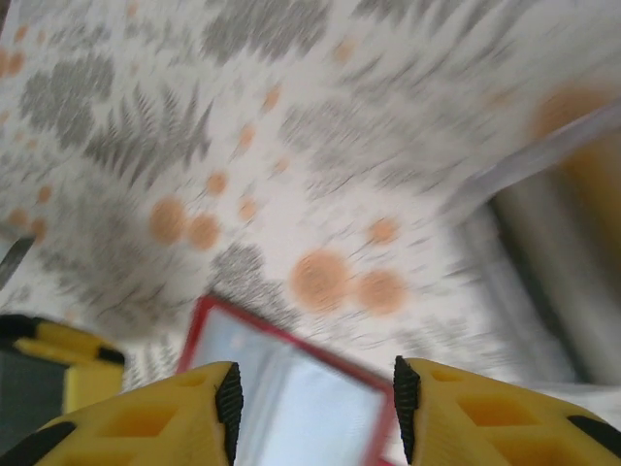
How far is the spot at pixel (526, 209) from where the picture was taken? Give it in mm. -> 160 mm
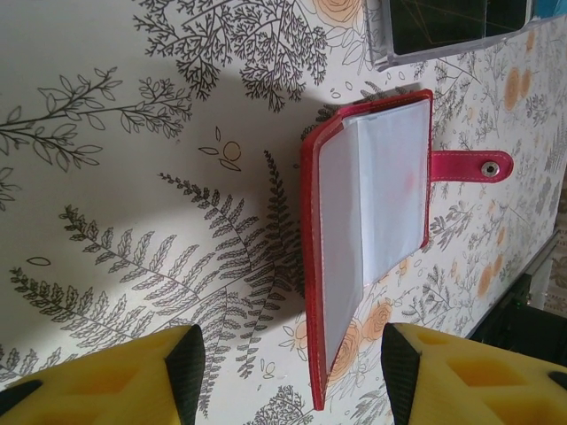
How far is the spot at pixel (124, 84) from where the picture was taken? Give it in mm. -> 98 mm
